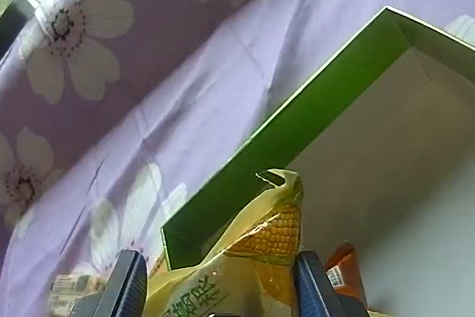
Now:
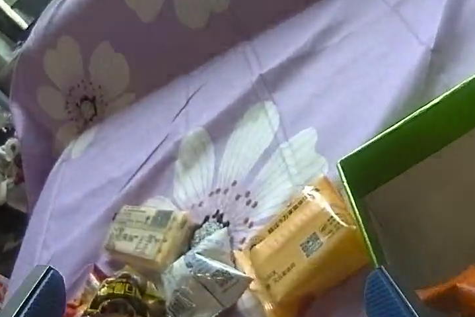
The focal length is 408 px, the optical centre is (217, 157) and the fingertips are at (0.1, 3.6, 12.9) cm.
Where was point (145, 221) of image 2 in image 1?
[71, 287]
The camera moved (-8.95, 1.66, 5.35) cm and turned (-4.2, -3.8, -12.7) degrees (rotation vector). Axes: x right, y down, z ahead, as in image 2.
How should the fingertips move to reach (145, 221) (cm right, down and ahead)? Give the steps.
Same point in image 1: (71, 287)
Lens distortion: too large to triangulate
Estimated depth ≈ 38.6 cm
Right of the camera ≈ -6.9 cm
Down from the camera ≈ 6.2 cm
Offset = (right, down, depth) - fingertips = (-6.9, 6.2, 38.6) - (0.1, 3.6, 12.9) = (-7.0, 2.6, 25.7) cm
Between the fingers? no
